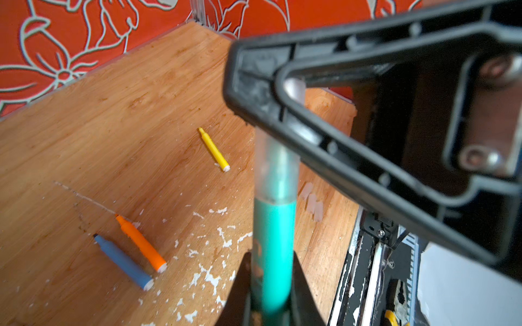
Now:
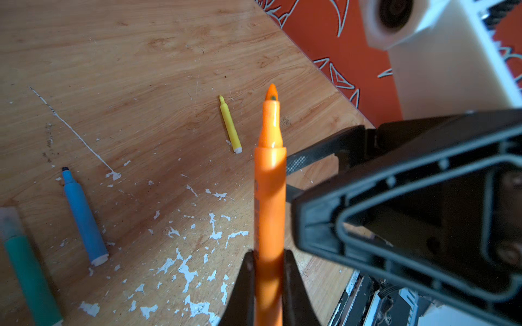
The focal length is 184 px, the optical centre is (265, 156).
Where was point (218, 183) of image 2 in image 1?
[217, 201]
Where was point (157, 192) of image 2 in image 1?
[172, 226]
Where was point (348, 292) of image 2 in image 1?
[352, 253]
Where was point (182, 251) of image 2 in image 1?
[203, 264]
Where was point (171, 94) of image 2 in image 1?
[160, 143]
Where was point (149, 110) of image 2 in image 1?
[146, 162]
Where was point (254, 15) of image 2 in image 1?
[210, 41]
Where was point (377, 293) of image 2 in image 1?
[379, 245]
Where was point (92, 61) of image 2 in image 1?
[90, 141]
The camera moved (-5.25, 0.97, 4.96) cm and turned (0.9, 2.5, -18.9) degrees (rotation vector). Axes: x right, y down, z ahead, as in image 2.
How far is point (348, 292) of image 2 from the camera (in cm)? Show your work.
In image 1: (352, 253)
Lens distortion: small, but non-square pixels can throw off triangulation
Depth ≈ 29.8 cm
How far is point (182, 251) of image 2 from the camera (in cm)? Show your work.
In image 1: (203, 264)
Lens distortion: small, but non-square pixels can throw off triangulation
Depth ≈ 24.2 cm
